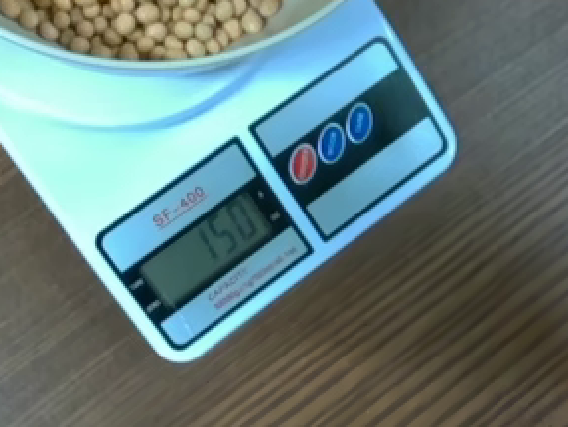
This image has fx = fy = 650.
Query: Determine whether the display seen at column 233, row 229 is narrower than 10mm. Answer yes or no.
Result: no
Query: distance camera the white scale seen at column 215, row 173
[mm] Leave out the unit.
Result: 248
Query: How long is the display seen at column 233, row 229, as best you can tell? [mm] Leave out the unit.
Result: 51
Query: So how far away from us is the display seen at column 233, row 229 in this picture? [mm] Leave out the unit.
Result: 253
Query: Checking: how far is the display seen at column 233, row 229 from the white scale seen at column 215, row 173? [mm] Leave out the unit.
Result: 23
